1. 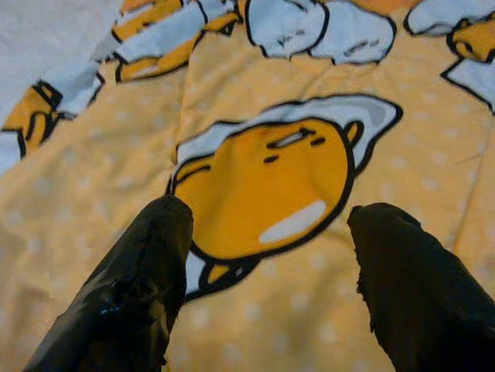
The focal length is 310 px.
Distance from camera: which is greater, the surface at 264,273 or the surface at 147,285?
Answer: the surface at 264,273
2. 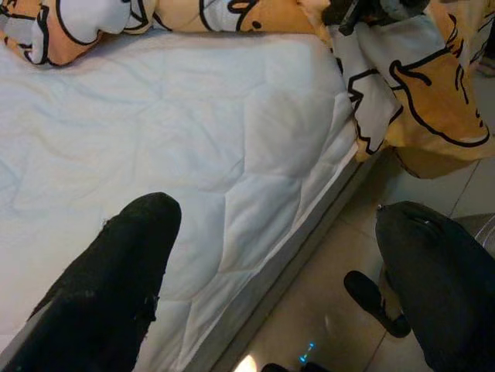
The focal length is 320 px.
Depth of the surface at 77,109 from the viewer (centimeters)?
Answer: 35.8 cm
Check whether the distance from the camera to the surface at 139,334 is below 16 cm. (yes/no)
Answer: yes
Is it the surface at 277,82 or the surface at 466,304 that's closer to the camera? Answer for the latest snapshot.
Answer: the surface at 466,304
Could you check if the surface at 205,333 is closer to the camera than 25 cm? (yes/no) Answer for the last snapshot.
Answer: no
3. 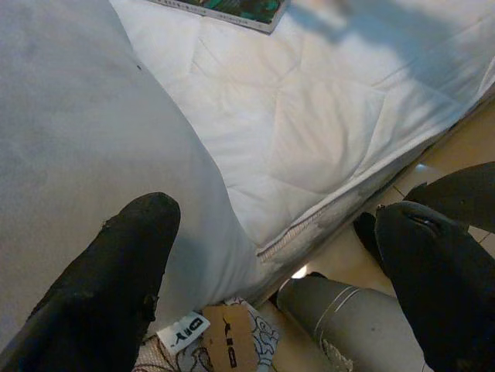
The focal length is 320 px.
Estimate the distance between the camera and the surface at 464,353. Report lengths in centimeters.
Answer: 6.3 cm
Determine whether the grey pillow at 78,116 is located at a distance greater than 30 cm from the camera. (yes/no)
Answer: no
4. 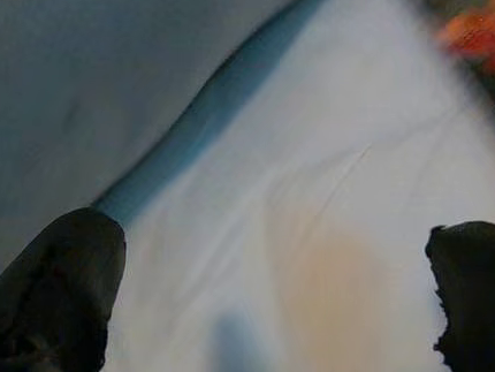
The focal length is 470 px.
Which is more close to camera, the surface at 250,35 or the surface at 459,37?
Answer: the surface at 459,37
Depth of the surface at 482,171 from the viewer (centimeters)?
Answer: 15.1 cm
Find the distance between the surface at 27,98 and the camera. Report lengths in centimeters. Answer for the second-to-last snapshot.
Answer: 13.4 cm
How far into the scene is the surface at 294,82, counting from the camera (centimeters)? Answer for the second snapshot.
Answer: 36.9 cm
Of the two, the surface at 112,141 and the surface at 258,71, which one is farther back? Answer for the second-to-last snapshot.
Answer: the surface at 258,71
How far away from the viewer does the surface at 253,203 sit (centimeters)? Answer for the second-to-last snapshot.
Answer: 30.9 cm
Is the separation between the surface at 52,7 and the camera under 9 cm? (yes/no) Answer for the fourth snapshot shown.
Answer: no
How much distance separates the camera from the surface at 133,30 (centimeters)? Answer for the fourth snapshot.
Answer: 16.1 cm
